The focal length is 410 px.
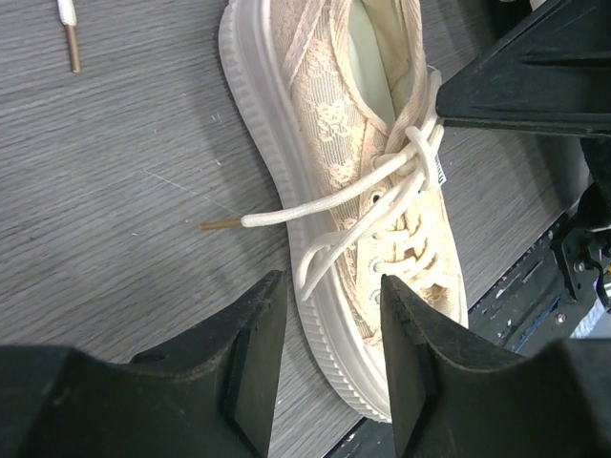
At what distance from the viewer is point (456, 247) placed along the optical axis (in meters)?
0.30

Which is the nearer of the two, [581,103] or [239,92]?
[581,103]

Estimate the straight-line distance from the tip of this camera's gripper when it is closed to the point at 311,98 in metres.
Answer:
0.07

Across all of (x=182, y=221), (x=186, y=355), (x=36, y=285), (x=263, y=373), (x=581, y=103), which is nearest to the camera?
(x=186, y=355)

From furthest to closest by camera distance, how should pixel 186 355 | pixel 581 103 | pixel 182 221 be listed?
1. pixel 182 221
2. pixel 581 103
3. pixel 186 355

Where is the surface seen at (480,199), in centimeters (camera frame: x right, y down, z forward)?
(14.0, -2.3, 31.8)

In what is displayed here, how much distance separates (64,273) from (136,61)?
9.8 centimetres

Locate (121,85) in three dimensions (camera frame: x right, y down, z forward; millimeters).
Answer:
(-80, -63, 188)

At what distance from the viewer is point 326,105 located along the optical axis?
168mm

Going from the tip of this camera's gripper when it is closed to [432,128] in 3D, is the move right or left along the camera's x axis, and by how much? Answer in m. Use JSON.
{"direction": "right", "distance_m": 0.046}

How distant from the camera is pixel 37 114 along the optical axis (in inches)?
6.79

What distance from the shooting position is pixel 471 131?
12.36 inches

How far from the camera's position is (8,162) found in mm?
167

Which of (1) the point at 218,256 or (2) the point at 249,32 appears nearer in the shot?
(2) the point at 249,32

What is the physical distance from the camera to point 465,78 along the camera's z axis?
6.21 inches

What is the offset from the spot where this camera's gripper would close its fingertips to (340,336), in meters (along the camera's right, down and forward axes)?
(0.008, 0.034, 0.054)

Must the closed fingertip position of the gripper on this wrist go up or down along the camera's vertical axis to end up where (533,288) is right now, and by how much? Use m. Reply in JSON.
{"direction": "down", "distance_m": 0.035}

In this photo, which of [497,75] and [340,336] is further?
[340,336]

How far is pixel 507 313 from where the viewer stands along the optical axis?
33.2 centimetres

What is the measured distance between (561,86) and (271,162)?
0.13 metres

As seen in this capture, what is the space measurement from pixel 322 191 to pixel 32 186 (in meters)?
0.12

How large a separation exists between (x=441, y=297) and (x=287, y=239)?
0.305 ft

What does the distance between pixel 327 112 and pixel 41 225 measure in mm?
123

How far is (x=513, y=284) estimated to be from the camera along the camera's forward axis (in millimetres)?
337

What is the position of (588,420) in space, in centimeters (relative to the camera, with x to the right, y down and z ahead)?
(2.2, 1.5, 3.0)

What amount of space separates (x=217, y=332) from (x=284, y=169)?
0.13 metres

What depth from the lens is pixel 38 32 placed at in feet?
0.57
